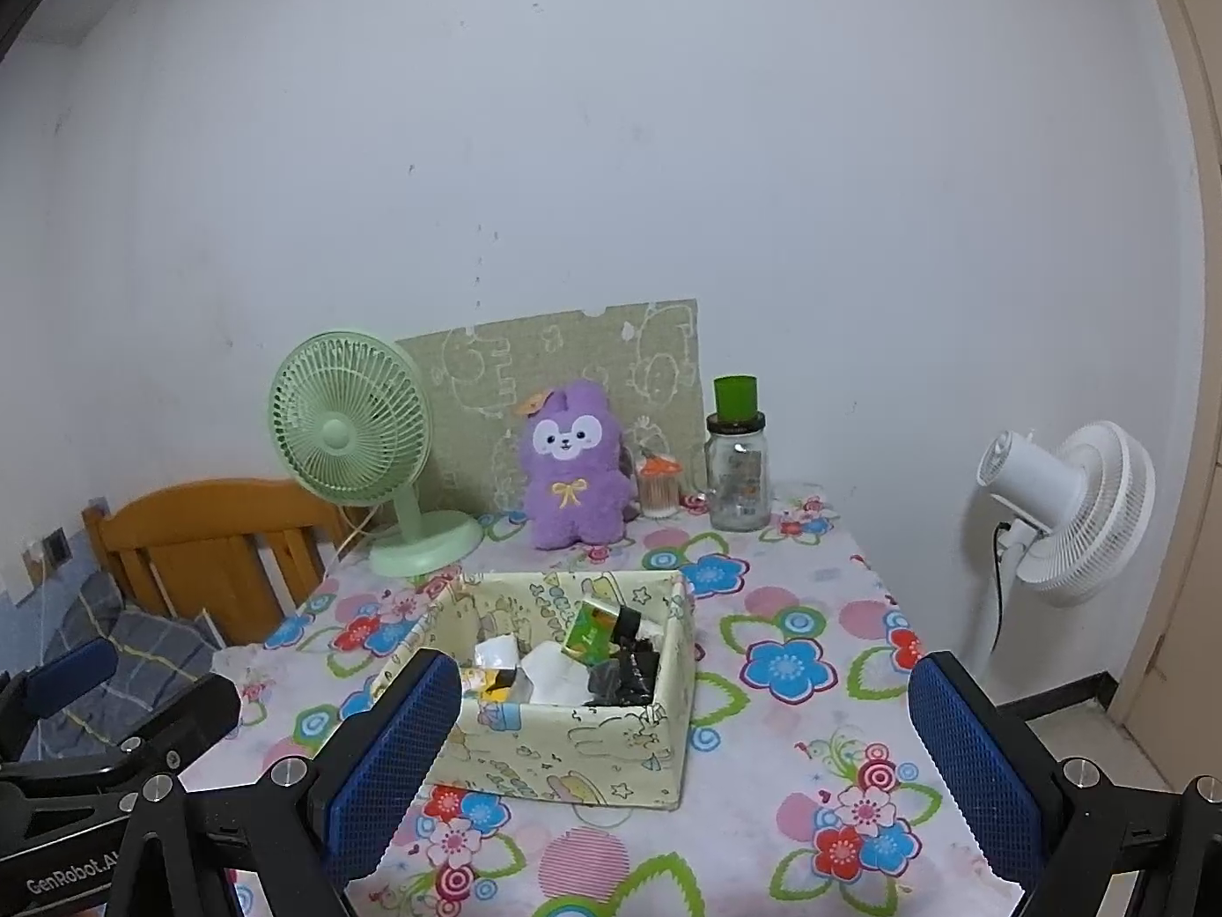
The purple plush at <577, 487> is roughly 12.4 cm across.
The vector from the purple plush at <577, 487> to the green fan at <347, 408> has a length of 29.0 cm.
Of the purple plush at <577, 487> and the green fan at <347, 408>, the lower depth value goes to the green fan.
